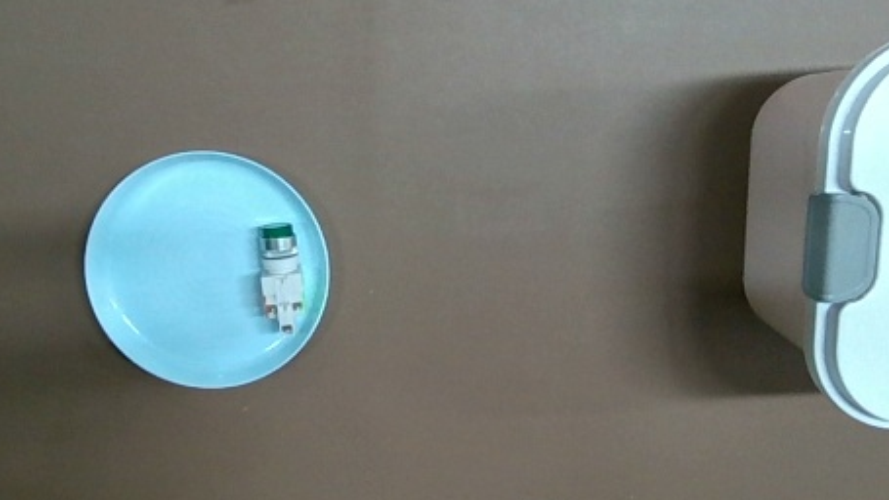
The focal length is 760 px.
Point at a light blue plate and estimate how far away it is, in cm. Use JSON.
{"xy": [172, 280], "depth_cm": 58.4}
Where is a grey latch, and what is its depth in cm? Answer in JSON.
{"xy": [845, 221], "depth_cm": 43.1}
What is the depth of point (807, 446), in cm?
62.4
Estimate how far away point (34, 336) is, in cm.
59.6
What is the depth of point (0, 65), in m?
0.556
